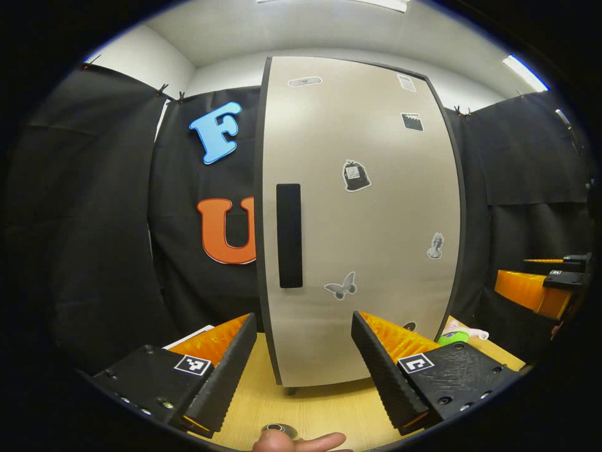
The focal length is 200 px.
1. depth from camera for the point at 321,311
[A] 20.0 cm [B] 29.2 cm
B
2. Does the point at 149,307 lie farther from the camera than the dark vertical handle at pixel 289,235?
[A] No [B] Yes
B
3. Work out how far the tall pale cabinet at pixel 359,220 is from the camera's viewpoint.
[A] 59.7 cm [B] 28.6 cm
B
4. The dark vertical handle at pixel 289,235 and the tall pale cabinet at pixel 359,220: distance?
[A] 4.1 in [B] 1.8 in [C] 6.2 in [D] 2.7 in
A
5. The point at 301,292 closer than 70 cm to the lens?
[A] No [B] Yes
B
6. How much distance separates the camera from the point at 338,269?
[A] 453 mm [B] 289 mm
B
